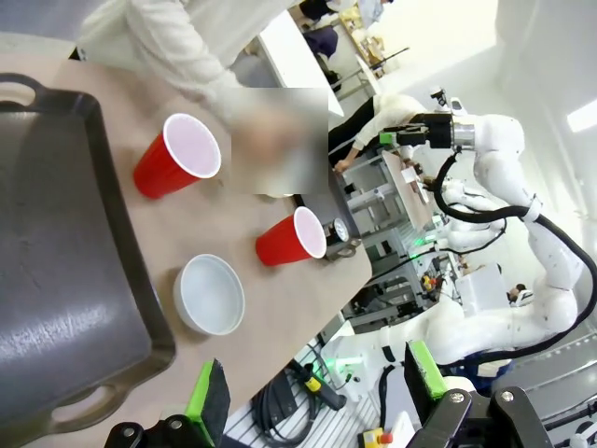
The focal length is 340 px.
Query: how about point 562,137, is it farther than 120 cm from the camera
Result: yes
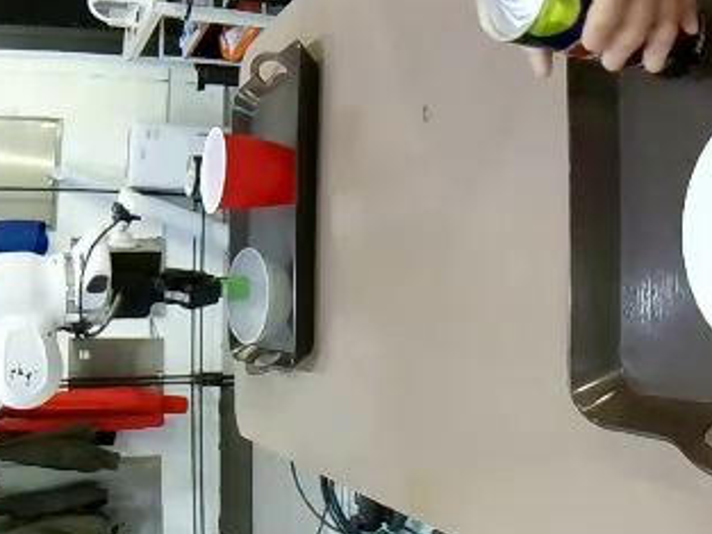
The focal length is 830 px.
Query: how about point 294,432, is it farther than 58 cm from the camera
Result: yes
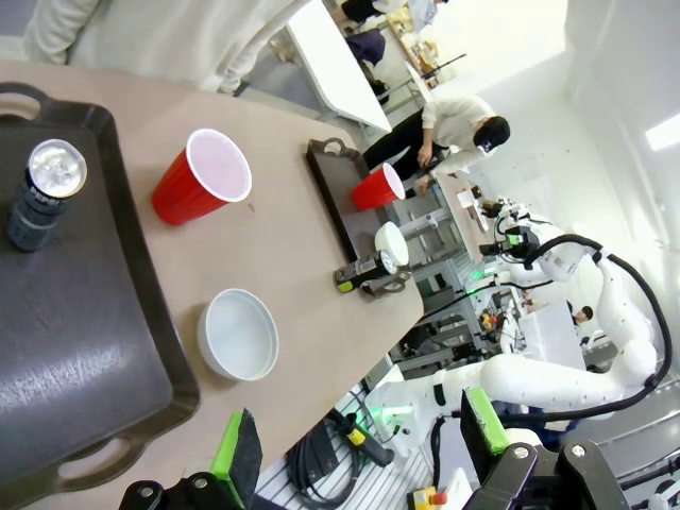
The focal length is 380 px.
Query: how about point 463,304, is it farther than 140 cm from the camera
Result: yes
